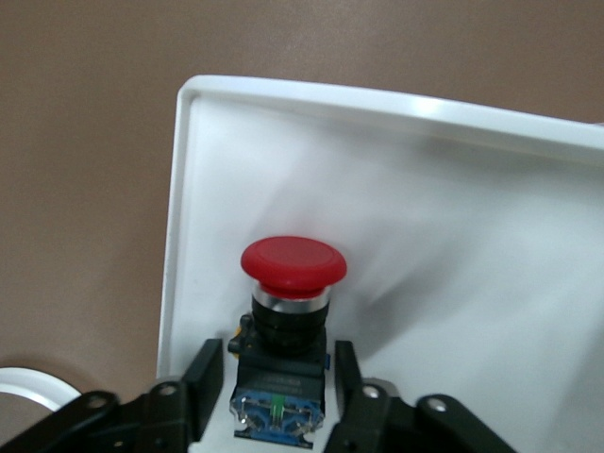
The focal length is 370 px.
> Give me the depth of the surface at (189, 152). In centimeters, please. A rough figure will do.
About 15 centimetres from the camera.
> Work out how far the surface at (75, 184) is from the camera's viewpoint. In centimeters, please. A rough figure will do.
30 centimetres from the camera.
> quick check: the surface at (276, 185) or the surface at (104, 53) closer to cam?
The surface at (276, 185) is nearer.
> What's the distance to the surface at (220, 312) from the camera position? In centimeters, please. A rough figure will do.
I'd say 17 centimetres.
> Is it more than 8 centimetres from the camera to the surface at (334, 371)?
yes
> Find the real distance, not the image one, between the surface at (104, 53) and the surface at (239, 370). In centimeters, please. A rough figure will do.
Around 26 centimetres.
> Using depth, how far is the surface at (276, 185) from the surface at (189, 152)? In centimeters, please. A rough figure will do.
Approximately 4 centimetres.
